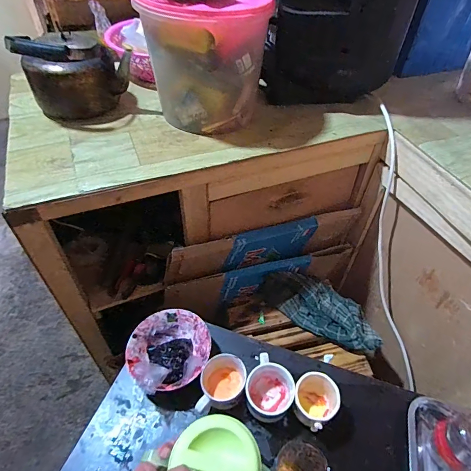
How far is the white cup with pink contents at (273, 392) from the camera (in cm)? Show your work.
Endpoints: (265, 352), (265, 423)
Physical span: about 12.8 cm
Apparent span = 423 - 352 = 71 px
Focal length: about 350 px
Depth = focal length * physical span / apparent span = 350 * 12.8 / 71 = 63.1 cm
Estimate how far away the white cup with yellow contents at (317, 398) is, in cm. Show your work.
Endpoints: (316, 371), (316, 432)
Physical span: about 11.0 cm
Apparent span = 432 - 371 = 61 px
Depth = focal length * physical span / apparent span = 350 * 11.0 / 61 = 63.1 cm
